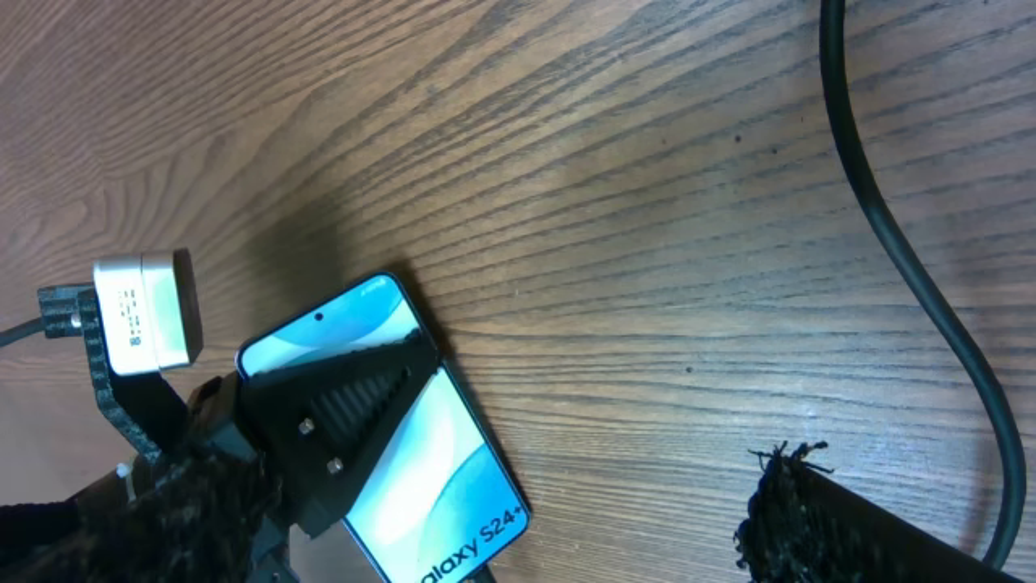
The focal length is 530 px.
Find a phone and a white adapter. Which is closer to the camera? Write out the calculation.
Phone: at (437, 517), depth ≈ 25.3 cm
White adapter: at (141, 282), depth ≈ 17.7 cm
Depths: 17.7 < 25.3
Closer: white adapter
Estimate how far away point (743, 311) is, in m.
0.183
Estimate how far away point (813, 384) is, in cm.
18.2
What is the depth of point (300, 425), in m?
0.193
